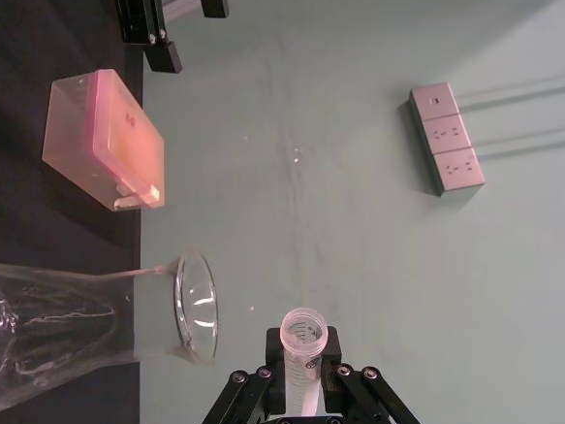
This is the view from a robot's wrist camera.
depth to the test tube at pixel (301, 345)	5.6 in.
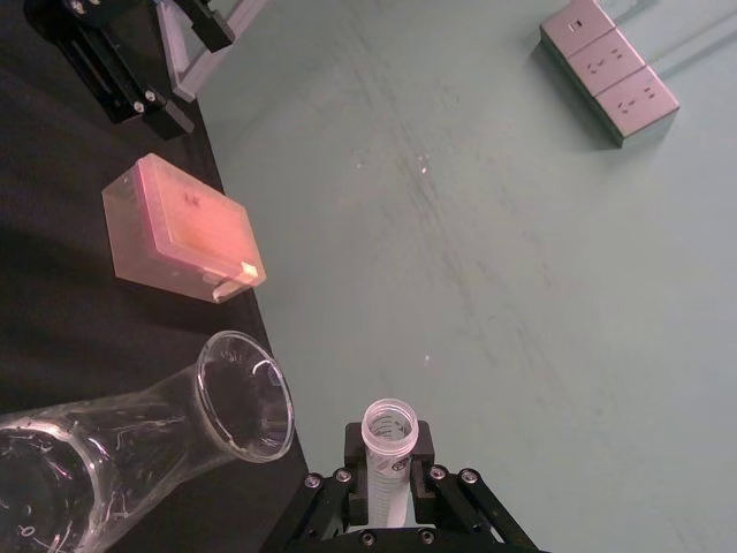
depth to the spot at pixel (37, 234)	11.3 in.
